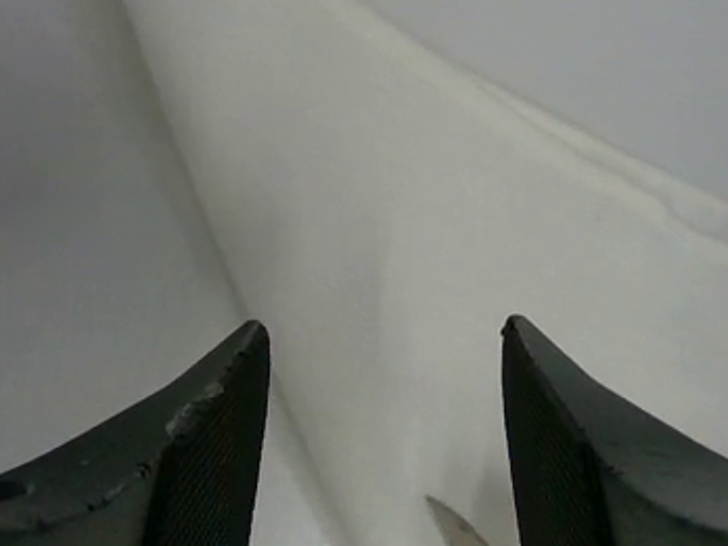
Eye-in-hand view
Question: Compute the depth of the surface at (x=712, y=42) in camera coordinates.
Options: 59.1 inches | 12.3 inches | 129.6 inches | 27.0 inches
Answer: 12.3 inches

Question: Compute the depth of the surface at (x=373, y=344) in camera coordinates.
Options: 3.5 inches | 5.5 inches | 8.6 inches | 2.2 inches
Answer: 8.6 inches

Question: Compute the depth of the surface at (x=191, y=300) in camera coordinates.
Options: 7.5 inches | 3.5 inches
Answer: 7.5 inches

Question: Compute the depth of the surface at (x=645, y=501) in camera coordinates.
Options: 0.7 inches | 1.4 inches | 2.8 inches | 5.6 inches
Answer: 2.8 inches

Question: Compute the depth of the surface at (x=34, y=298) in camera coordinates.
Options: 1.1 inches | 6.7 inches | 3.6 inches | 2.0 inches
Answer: 6.7 inches

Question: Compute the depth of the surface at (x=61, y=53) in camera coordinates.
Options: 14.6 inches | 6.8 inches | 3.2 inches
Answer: 6.8 inches

